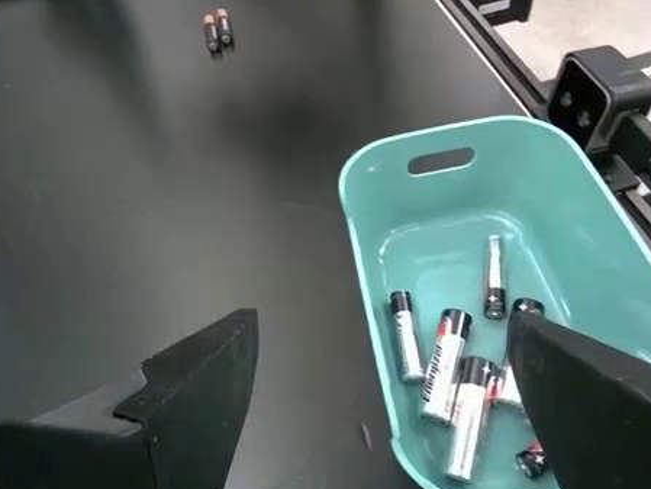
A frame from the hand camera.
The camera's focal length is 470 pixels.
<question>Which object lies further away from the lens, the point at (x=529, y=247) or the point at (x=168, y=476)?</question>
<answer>The point at (x=529, y=247).</answer>
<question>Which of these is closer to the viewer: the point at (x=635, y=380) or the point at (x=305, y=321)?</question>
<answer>The point at (x=635, y=380).</answer>
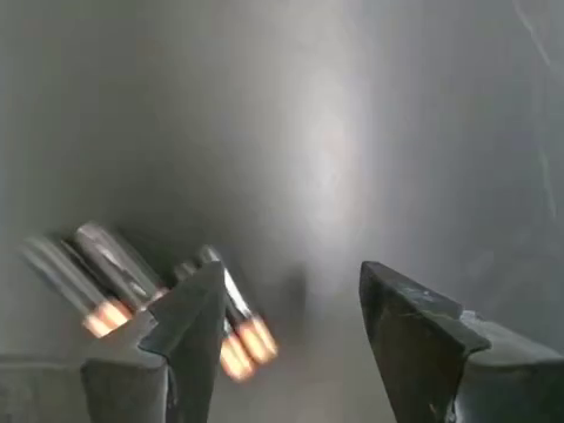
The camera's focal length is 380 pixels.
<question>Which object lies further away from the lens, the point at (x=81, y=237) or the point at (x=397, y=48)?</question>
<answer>The point at (x=397, y=48).</answer>
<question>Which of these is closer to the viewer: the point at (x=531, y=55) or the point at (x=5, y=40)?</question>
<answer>The point at (x=5, y=40).</answer>
